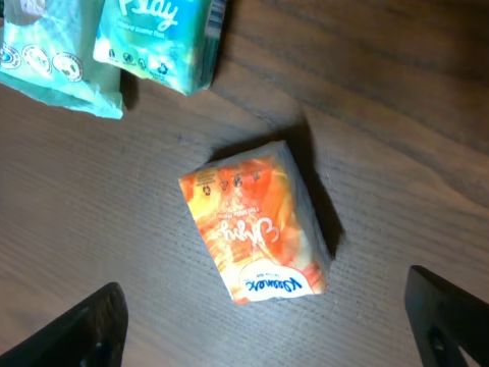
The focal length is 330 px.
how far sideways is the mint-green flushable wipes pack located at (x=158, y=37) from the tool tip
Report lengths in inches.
About 1.6 in to the left, I think.
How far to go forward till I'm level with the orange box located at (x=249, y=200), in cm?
5.8 cm along the approach axis.
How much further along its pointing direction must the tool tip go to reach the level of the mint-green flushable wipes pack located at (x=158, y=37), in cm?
Estimated 7.7 cm.
